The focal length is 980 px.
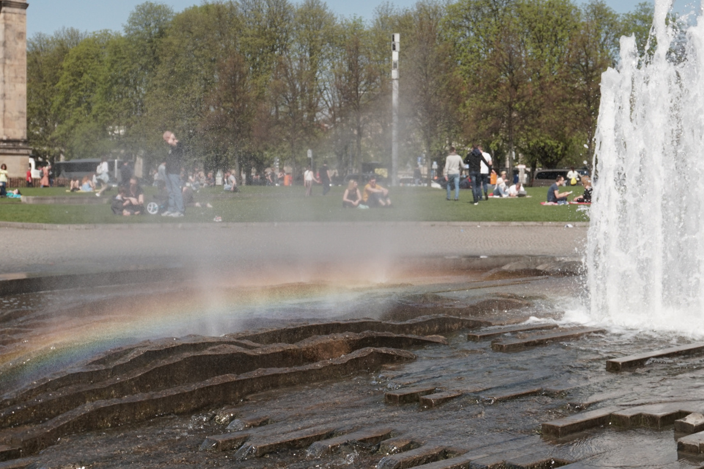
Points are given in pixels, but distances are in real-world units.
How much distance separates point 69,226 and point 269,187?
44681 mm

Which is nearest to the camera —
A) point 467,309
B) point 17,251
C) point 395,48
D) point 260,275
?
point 467,309

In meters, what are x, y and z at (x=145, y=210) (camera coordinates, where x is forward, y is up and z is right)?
(26.55, 0.64, -5.60)

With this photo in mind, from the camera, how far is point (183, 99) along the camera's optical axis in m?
75.6

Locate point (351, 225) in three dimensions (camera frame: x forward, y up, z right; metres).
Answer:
(23.12, 0.23, -0.02)

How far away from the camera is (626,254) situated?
400 inches

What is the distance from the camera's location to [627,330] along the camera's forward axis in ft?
28.3

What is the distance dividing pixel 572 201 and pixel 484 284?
72.3ft

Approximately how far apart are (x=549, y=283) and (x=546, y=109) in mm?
57838

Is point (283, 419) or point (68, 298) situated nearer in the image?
point (283, 419)

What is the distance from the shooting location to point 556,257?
1524 centimetres

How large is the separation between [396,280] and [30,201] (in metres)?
29.4

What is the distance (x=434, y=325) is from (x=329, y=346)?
5.20ft

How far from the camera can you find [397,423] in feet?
17.3

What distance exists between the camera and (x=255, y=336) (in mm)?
7489

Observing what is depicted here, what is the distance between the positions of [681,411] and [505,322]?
3598 millimetres

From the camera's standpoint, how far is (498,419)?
538cm

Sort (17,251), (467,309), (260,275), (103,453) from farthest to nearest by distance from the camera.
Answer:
(17,251) > (260,275) > (467,309) > (103,453)

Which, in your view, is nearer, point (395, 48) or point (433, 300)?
point (433, 300)

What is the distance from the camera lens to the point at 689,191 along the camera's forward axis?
33.5ft

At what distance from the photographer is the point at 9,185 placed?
60.9m

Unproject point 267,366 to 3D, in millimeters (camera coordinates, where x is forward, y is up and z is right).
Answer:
(6707, -895, -572)
